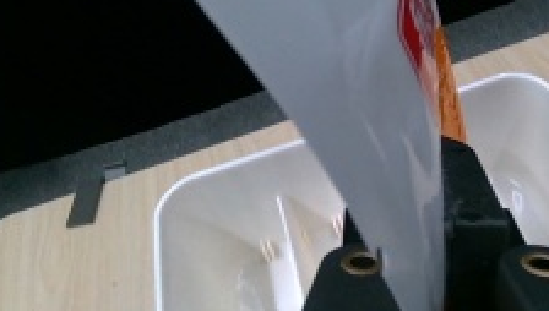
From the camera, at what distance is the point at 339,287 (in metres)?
0.07

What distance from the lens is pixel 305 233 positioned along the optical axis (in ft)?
1.18

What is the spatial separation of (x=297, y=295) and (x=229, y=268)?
0.157 ft

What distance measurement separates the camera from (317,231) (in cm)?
36.4

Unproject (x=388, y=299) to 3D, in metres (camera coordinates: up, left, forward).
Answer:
(-0.018, -0.014, 0.065)

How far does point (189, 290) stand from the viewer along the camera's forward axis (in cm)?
30.5

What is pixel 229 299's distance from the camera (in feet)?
1.15

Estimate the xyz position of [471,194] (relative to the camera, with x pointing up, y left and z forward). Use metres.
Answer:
(-0.006, -0.031, 0.081)

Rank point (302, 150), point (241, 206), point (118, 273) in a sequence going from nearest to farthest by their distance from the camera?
1. point (302, 150)
2. point (241, 206)
3. point (118, 273)

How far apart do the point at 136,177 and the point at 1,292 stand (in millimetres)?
123

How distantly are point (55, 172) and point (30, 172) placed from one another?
75 millimetres

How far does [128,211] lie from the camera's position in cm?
44.4

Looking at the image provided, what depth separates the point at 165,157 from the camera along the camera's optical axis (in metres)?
1.41

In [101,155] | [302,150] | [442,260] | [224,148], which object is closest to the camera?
[442,260]

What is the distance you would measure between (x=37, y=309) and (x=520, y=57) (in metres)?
0.42

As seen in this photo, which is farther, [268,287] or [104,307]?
[104,307]

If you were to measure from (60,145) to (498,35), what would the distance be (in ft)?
3.62

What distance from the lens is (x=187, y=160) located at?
0.46 meters

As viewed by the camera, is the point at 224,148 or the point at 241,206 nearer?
the point at 241,206

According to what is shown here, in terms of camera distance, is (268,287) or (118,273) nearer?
(268,287)

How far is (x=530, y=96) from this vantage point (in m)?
0.30

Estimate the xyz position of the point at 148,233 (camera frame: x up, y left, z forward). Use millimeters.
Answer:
(-58, 92, 424)

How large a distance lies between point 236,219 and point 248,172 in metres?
0.04
